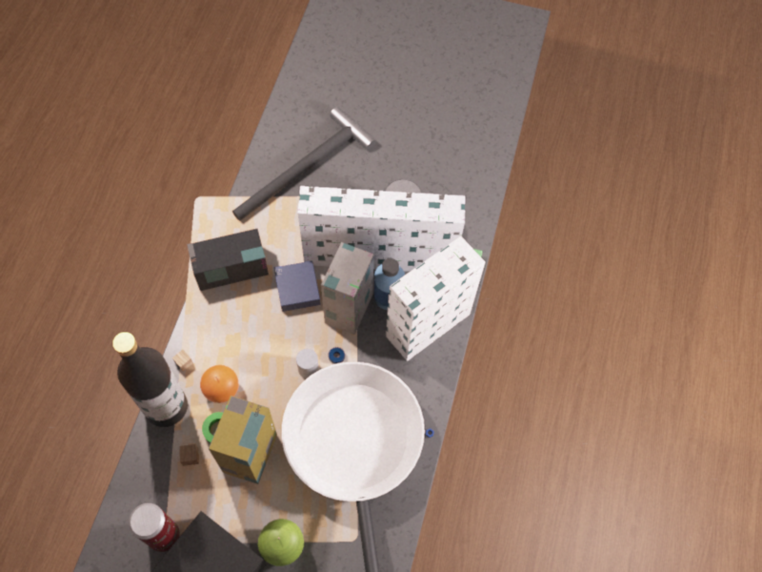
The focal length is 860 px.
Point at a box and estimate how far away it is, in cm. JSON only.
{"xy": [228, 259], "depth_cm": 155.2}
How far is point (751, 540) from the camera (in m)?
2.042
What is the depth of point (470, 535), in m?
2.031
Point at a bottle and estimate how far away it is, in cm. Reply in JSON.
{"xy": [385, 280], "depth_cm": 150.8}
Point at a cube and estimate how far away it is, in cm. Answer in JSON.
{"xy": [182, 359], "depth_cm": 151.9}
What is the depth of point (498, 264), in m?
2.341
